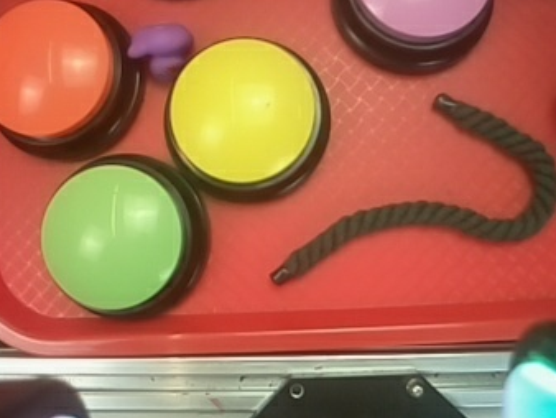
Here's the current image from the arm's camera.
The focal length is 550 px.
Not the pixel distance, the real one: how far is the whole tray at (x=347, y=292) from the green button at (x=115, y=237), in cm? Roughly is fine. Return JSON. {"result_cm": 13}
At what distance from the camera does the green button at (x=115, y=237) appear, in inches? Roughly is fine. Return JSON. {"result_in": 10}
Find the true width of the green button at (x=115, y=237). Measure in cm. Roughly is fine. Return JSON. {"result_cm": 7}
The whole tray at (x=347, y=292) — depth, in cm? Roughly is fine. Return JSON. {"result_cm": 30}
